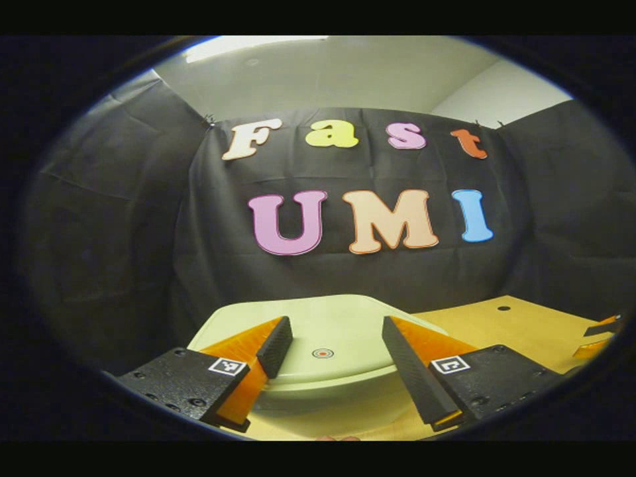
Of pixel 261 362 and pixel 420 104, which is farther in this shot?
pixel 420 104

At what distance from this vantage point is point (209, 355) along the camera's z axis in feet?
0.257

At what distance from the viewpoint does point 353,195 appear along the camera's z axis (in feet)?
2.739

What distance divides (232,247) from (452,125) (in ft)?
4.350

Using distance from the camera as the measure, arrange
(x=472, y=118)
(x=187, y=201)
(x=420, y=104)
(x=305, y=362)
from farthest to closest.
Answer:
1. (x=420, y=104)
2. (x=472, y=118)
3. (x=187, y=201)
4. (x=305, y=362)

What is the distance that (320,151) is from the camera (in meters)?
0.884

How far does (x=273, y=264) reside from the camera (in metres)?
0.846

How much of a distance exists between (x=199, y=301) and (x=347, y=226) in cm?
81.4

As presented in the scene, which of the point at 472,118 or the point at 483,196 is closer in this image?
the point at 483,196

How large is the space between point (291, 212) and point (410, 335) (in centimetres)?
78.5

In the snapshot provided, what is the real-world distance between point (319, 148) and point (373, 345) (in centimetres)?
94.5

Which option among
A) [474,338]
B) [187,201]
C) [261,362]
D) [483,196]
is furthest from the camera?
[187,201]

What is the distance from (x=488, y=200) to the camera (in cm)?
71.5

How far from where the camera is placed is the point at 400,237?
796 millimetres

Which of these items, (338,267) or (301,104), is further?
(301,104)

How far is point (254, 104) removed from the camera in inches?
72.56

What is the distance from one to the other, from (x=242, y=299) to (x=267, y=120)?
3.403 ft

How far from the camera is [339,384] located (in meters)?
0.098

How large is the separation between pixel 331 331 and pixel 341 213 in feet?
2.287

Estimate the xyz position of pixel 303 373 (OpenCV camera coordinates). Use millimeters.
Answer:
(-12, 97, 106)

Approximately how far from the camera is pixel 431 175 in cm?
81.4

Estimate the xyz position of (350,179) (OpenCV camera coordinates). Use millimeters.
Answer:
(134, -285, 848)

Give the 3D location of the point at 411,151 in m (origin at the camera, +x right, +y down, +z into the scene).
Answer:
(0.440, -0.481, 0.844)
